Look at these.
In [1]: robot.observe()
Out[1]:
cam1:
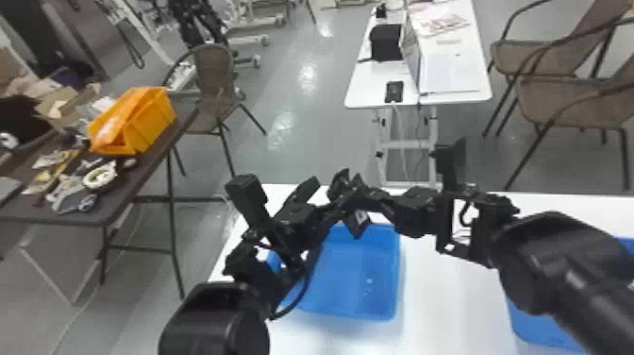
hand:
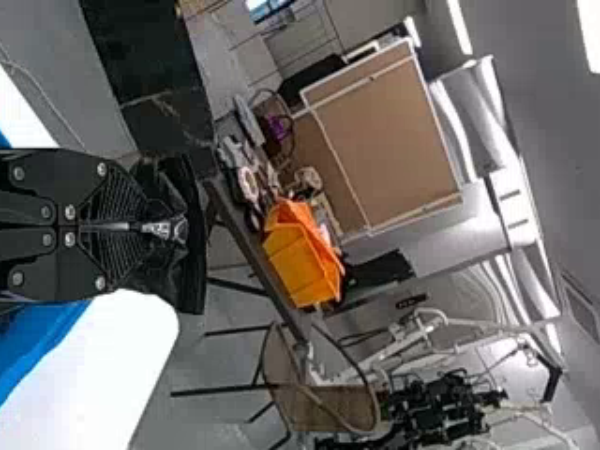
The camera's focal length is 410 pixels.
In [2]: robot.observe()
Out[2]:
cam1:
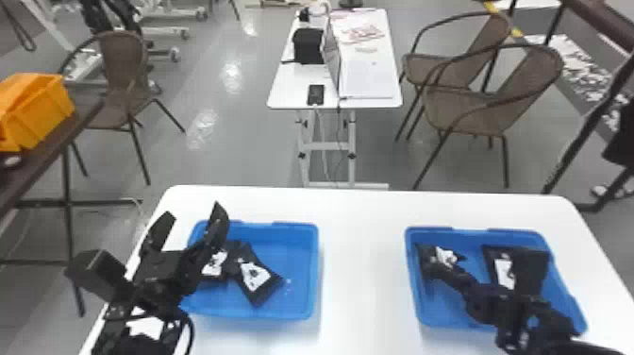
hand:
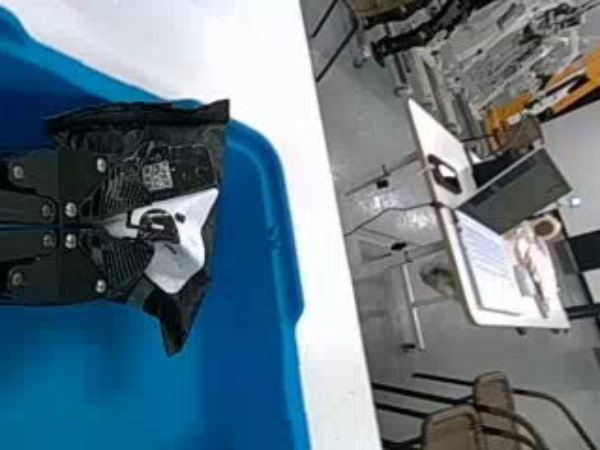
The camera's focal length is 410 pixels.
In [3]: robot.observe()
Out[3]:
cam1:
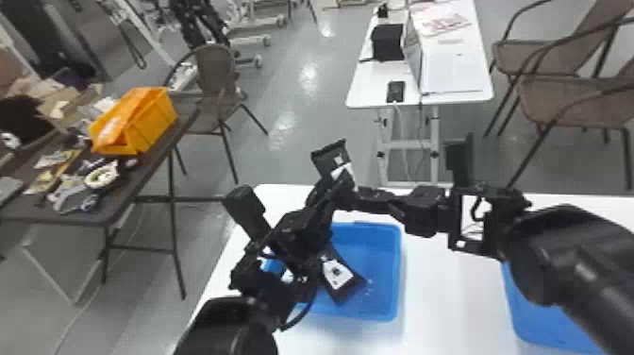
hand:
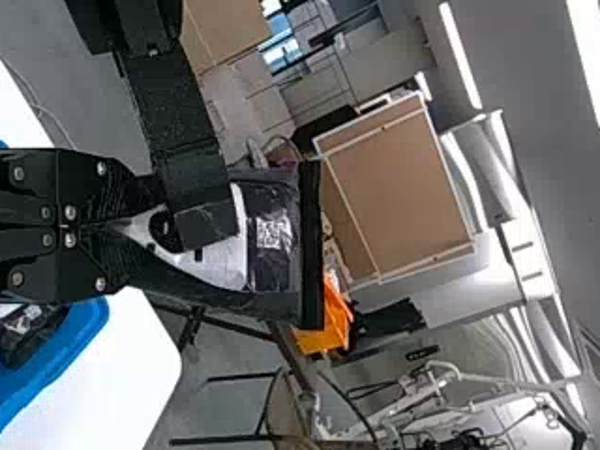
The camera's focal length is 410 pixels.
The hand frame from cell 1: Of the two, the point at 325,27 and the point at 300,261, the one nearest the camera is the point at 300,261.
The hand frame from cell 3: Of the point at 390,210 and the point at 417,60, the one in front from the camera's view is the point at 390,210.
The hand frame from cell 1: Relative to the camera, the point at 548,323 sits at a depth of 4.80 m.
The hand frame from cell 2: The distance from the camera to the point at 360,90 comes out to 2.80 m.
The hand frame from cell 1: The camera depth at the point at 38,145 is 0.54 m.
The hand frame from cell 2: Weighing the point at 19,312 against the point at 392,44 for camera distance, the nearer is the point at 19,312.
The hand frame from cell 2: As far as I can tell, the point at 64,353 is 0.20 m from the camera.
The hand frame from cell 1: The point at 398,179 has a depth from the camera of 3.69 m.
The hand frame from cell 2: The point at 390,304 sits 2.08 m from the camera.
